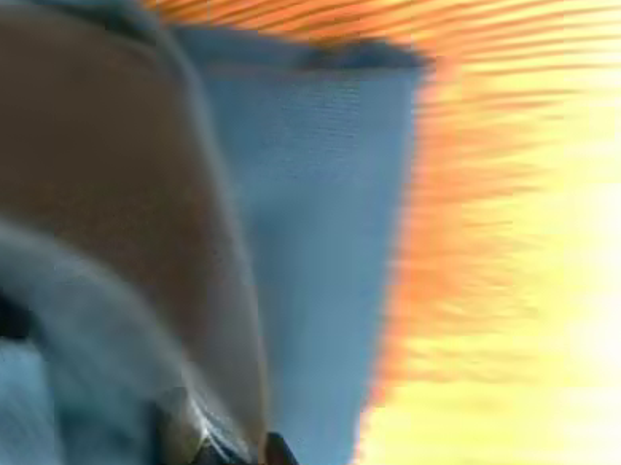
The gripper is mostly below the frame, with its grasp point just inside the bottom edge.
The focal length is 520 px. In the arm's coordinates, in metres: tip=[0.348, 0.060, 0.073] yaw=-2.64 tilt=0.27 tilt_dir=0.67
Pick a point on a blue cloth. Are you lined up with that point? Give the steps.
Blue cloth: pixel (312, 105)
Going straight down, the gripper lands at: (318, 273)
Gap right in the picture ~ -0.004 m
Gap up in the picture ~ 0.049 m
Picture right, in the arm's axes = (cos(yaw), sin(yaw)) = (cos(-2.64), sin(-2.64)) = (-0.877, -0.481)
Picture up, in the arm's axes = (-sin(yaw), cos(yaw)) = (0.481, -0.877)
Move = gap right * picture right + gap up * picture up = -0.004 * (-0.877, -0.481) + 0.049 * (0.481, -0.877) = (0.027, -0.041) m
Goal = tip + move = (0.348, 0.060) + (0.027, -0.041) = (0.375, 0.019) m
Distance to move = sqrt(0.027**2 + (-0.041)**2) = 0.049 m
Lined up (within 0.02 m)? 0.049 >= 0.02, so no
